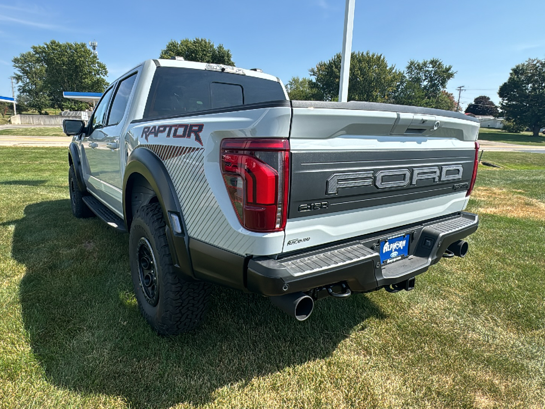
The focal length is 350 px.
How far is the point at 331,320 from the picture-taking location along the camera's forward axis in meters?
2.69

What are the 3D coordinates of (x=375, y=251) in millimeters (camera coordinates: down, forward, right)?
(275, 2107, 608)

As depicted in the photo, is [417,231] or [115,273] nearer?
[417,231]

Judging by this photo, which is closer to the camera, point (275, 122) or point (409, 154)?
point (275, 122)

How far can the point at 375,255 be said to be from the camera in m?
1.93

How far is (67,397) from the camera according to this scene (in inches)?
72.2

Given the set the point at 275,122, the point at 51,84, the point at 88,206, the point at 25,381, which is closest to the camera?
the point at 275,122

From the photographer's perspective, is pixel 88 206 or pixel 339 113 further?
pixel 88 206

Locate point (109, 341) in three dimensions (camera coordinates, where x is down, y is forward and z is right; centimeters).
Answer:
(91, 228, -110)

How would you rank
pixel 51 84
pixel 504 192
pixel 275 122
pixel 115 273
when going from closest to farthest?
pixel 275 122
pixel 115 273
pixel 504 192
pixel 51 84

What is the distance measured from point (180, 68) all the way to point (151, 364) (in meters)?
2.53

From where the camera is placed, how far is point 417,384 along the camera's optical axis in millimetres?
2112

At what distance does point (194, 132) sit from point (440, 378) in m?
2.05

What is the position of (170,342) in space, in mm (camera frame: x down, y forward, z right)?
(923, 2298, -679)

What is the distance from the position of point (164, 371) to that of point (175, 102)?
2271 millimetres

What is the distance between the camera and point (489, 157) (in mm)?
19638

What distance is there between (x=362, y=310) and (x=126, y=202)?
2.13 metres

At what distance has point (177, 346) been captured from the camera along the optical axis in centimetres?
227

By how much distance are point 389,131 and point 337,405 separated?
5.04 ft

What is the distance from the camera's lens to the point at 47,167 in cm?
1107

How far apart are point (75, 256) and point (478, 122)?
12.9ft

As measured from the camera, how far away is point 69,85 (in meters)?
56.5

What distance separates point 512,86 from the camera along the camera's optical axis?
1818 inches
